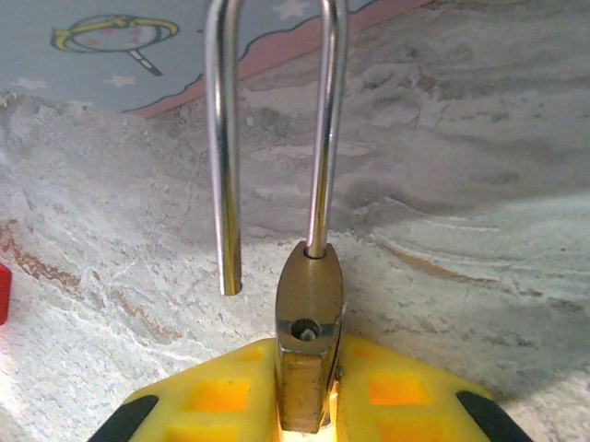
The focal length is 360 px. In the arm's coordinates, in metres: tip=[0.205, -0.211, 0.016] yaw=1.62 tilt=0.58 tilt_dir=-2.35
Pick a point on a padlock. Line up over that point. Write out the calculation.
Padlock: at (309, 304)
Spot straight below the gripper: (308, 347)
Error right in the picture ≈ 0.011 m
Error up in the picture ≈ 0.019 m
Picture right, in the arm's axes = (cos(yaw), sin(yaw)) = (cos(1.62), sin(1.62)) = (-0.049, 0.999)
Picture up, in the arm's axes = (-sin(yaw), cos(yaw)) = (-0.999, -0.049)
Move = error right × picture right + error up × picture up = 0.011 × (-0.049, 0.999) + 0.019 × (-0.999, -0.049) = (-0.020, 0.010) m
New position = tip + move = (0.205, -0.211) + (-0.020, 0.010) = (0.185, -0.201) m
Distance to move = √((-0.020)² + 0.010²) = 0.022 m
Lined up to begin with (within 0.02 m)? 0.022 ≥ 0.02, so no
